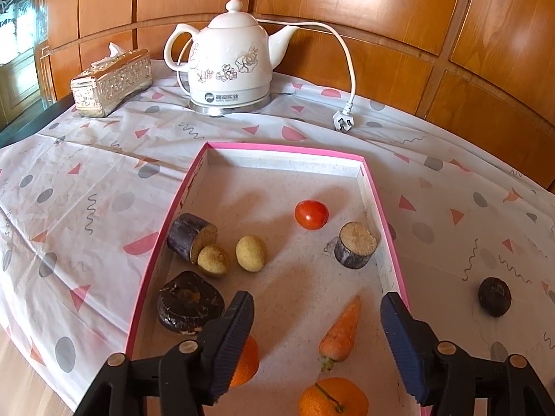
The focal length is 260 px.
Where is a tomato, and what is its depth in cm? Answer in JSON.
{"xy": [311, 215], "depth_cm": 23.1}
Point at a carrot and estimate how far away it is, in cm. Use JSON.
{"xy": [341, 332], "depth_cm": 16.5}
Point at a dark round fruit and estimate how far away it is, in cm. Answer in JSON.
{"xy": [188, 307], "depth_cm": 14.6}
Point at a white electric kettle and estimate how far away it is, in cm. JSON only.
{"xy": [230, 60], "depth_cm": 31.8}
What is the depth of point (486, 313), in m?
0.22
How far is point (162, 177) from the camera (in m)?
0.26
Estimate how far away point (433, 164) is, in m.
0.36
